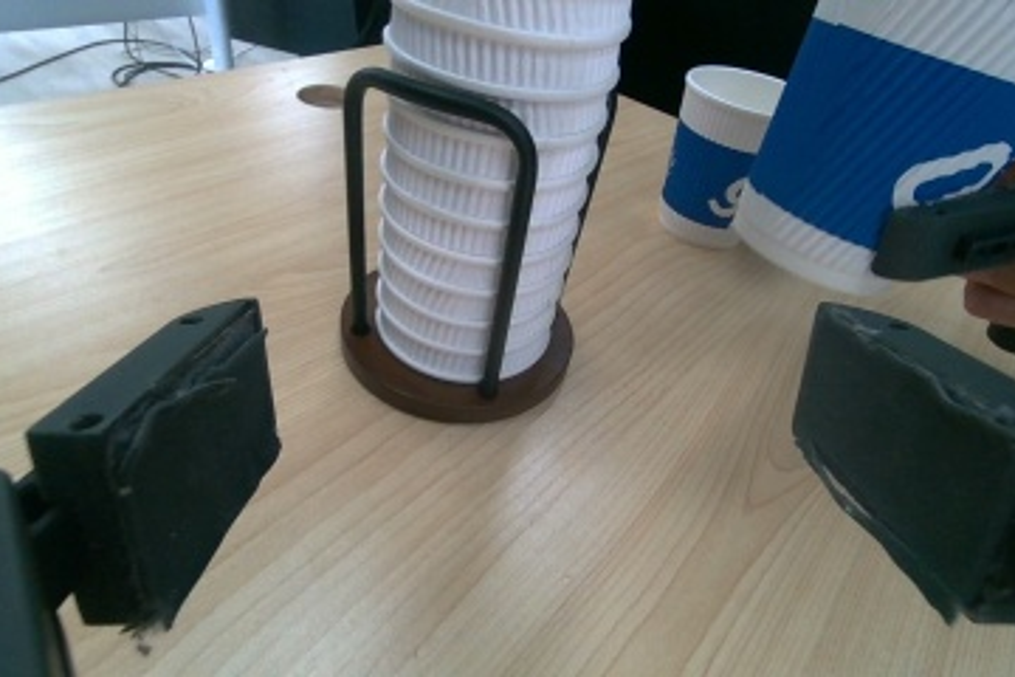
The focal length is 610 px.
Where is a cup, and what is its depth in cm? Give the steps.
Pixel: (709, 173)
Endpoints: (687, 241), (738, 68)
Apparent span = √((738 - 687)² + (241 - 68)²) = 180 px
Physical span ≈ 11.4 cm
Depth = focal length × physical span / apparent span = 610 × 11.4 / 180 = 38.6 cm
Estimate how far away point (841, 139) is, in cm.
17.9
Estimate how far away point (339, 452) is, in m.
0.235
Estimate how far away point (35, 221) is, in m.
0.313
